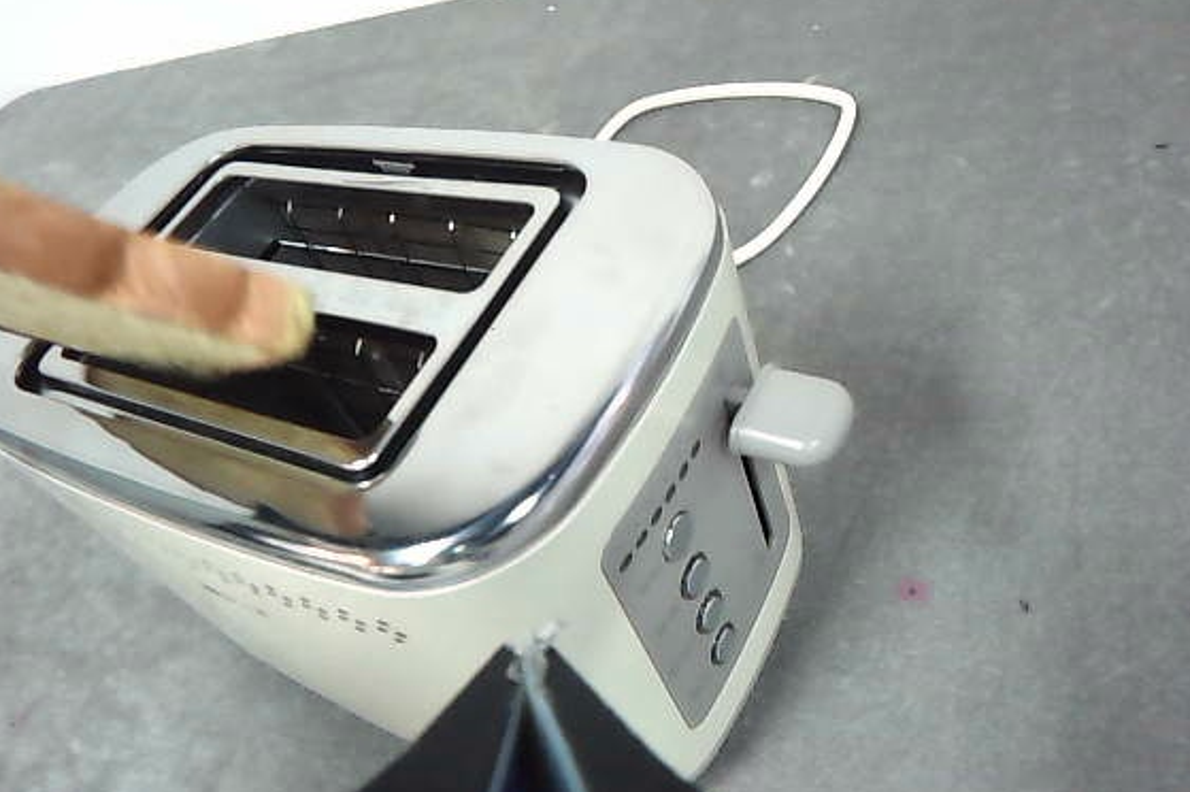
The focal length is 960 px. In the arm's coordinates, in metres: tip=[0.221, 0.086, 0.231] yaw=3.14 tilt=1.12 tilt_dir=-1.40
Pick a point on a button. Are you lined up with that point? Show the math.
Button: at (678, 537)
Where the gripper would land if it went straight down: below the picture
Gap right in the picture ≈ 0.007 m
Gap up in the picture ≈ 0.090 m
Picture right, in the arm's axes = (cos(yaw), sin(yaw)) = (cos(3.14), sin(3.14)) = (-1.000, 0.002)
Picture up, in the arm's axes = (-sin(yaw), cos(yaw)) = (-0.002, -1.000)
Move = gap right × picture right + gap up × picture up = 0.007 × (-1.000, 0.002) + 0.090 × (-0.002, -1.000) = (-0.007, -0.090) m
New position = tip + move = (0.221, 0.086) + (-0.007, -0.090) = (0.214, -0.004) m
Length of the move = √((-0.007)² + (-0.090)²) = 0.090 m
Lined up (within 0.02 m)? 0.090 ≥ 0.02, so no
